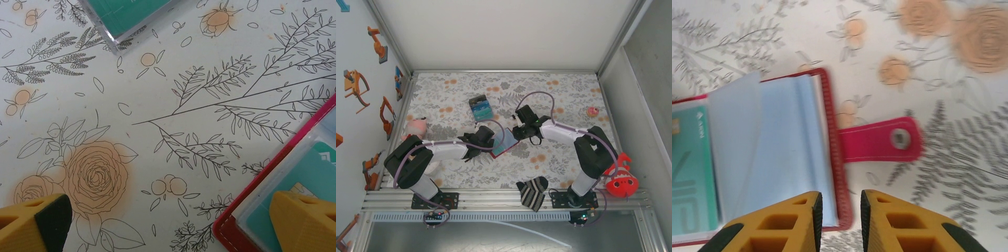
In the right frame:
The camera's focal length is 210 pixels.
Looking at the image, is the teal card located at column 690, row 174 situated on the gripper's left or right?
left
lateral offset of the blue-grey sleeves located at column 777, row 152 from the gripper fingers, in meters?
left: 0.041
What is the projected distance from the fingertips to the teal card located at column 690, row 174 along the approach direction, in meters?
0.044
